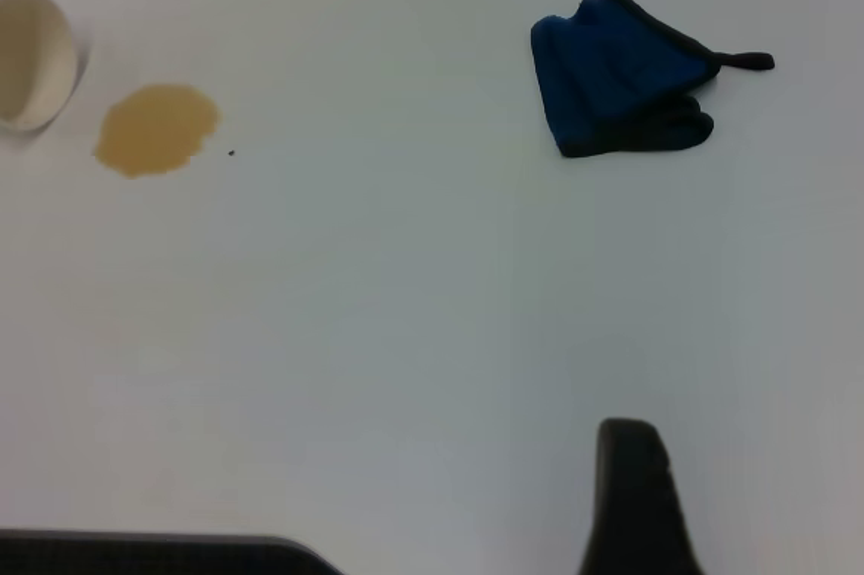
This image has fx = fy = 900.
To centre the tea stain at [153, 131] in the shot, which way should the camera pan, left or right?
Left.
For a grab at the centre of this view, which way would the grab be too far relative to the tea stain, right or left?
Right.
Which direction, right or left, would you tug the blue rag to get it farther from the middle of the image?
Right.
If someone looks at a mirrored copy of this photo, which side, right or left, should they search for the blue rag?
Left.
